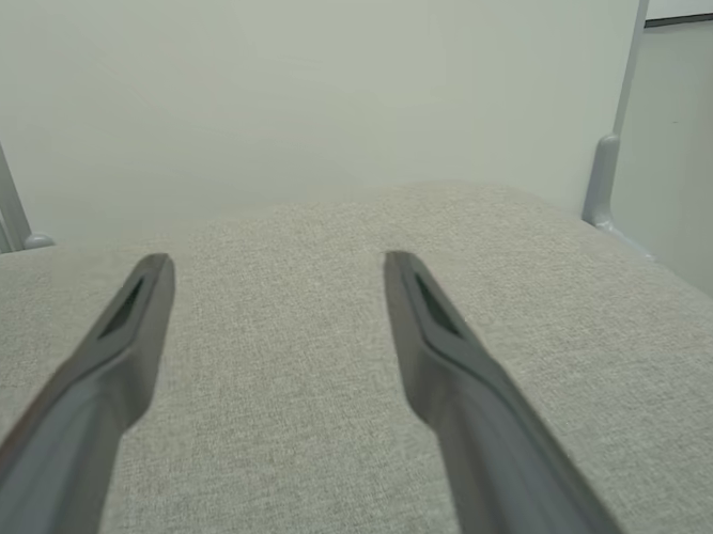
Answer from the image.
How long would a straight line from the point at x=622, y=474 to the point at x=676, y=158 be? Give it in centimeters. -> 211.8
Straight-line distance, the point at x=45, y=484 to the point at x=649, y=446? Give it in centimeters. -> 26.1
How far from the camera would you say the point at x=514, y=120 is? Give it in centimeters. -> 86.4
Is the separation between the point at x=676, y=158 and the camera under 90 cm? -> No.
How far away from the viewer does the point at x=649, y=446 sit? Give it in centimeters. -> 25.8
